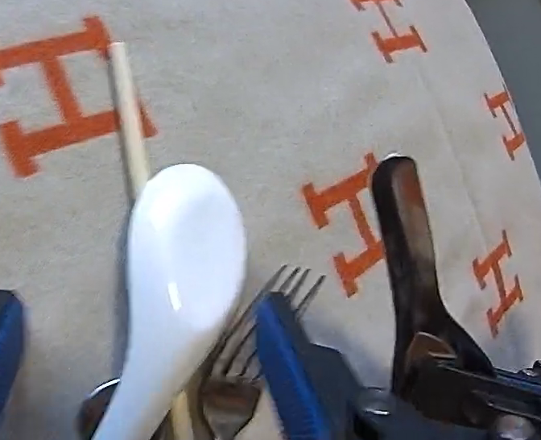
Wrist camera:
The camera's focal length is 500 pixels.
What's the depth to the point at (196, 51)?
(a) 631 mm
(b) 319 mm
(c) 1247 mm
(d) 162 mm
(d) 162 mm

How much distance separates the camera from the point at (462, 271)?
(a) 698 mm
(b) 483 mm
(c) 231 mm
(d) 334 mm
(c) 231 mm

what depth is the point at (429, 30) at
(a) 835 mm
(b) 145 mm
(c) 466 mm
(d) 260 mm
(d) 260 mm

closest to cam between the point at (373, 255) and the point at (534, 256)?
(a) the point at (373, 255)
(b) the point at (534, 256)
(a) the point at (373, 255)

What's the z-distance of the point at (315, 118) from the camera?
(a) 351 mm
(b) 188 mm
(b) 188 mm

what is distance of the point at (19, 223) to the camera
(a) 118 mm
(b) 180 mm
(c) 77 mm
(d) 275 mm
(a) 118 mm

